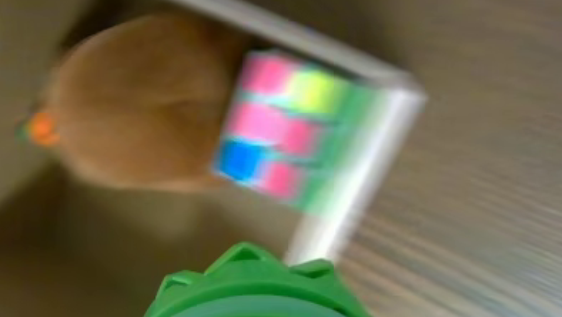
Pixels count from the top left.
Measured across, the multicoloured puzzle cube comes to 51mm.
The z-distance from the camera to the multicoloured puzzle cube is 191mm.
